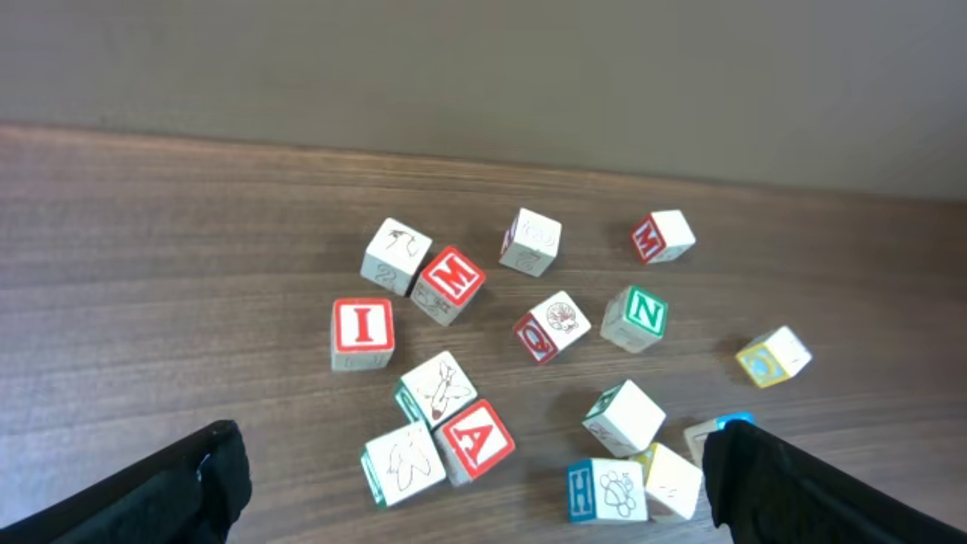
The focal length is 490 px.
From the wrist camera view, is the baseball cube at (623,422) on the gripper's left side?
no
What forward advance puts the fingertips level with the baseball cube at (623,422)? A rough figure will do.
6 in in the pointing direction.
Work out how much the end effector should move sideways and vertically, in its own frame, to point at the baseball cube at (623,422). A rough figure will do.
The gripper should go 3 in right and 5 in down.
